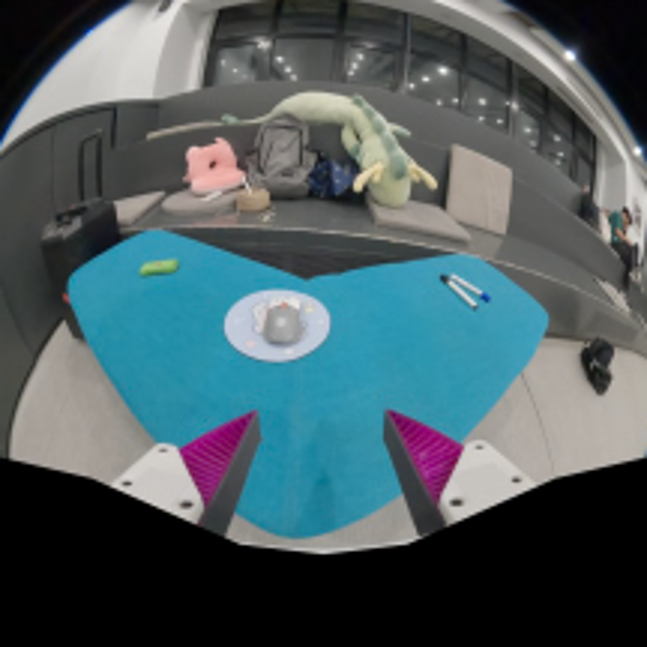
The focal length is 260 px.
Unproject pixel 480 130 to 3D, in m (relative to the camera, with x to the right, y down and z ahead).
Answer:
(1.248, -1.514, 1.323)

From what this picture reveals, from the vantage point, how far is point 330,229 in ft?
3.00

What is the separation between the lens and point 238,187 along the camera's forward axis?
44.59 inches

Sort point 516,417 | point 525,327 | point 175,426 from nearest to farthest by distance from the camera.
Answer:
point 175,426 < point 525,327 < point 516,417

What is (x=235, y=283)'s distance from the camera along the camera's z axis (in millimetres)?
588

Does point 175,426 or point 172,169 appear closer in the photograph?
point 175,426

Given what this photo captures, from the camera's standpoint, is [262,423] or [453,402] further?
[453,402]

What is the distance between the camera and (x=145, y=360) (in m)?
0.38

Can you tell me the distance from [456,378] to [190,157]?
1.43 meters

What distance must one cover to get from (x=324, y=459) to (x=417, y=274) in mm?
582

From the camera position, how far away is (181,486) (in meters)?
0.07

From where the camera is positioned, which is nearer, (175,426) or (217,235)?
(175,426)

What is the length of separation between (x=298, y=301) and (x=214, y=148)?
3.715 feet

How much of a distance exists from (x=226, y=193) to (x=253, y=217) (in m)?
0.29

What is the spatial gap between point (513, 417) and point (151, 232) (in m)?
1.64

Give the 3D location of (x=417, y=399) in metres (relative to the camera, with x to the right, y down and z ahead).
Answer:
(0.151, 0.123, 0.390)

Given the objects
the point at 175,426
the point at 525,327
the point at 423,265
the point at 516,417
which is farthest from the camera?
the point at 516,417

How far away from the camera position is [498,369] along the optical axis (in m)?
0.46

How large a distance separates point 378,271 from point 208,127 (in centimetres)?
124.4

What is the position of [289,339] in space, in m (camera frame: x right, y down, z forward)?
(-0.058, 0.028, 0.442)

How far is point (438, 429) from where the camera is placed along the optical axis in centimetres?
35.1

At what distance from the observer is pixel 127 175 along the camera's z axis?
1078 mm

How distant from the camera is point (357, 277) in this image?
659 millimetres
